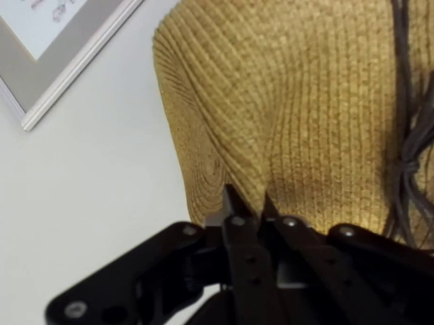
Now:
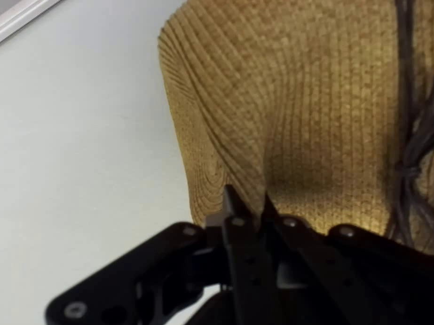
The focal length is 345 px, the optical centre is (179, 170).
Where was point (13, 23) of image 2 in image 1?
[59, 88]
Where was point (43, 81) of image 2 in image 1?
[87, 121]
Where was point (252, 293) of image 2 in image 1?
on the gripper
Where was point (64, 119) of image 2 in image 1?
[107, 142]
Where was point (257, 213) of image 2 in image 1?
on the gripper
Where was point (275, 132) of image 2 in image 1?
moved
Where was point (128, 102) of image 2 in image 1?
[148, 118]
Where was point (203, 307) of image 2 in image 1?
on the gripper
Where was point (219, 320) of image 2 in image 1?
on the gripper
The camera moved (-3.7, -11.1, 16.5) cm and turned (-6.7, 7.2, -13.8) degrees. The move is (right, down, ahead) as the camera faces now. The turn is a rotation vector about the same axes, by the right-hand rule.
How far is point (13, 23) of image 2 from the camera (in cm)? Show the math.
Match in image 1: (59, 88)
Lens distortion: small
Corrected for the turn = (59, 88) rotated by (6.7, -7.2, 13.8) degrees = (33, 4)
Parallax in x = 33 - 13 = 20 px
Pixels from centre = 33 - 179 = -146 px
Depth = (focal length * move right - pixels from centre * move ahead) / parallax = (345 * (-3.7) - (-146) * 16.5) / 20 = (-1276.5 - (-2409)) / 20 = 1132.5 / 20 = 56.6 cm
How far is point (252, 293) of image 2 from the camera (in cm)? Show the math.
Match in image 1: it moves with the camera, so can't triangulate
Estimated depth ≈ 8.3 cm
